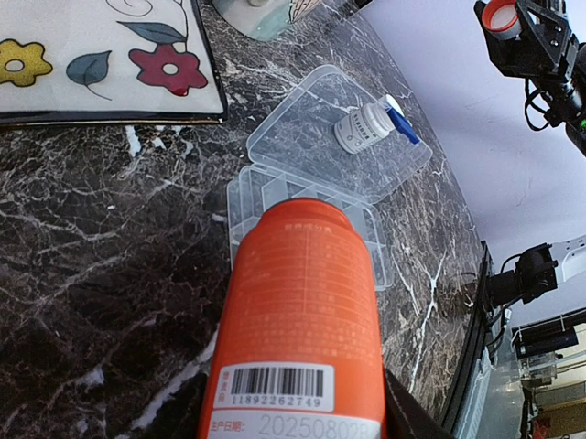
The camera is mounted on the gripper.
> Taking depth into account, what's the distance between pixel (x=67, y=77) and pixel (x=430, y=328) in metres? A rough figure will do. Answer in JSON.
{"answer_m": 0.35}
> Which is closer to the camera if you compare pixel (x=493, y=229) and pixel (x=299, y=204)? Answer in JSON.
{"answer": "pixel (x=299, y=204)"}
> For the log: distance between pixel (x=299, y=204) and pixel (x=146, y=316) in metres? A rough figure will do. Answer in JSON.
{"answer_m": 0.07}
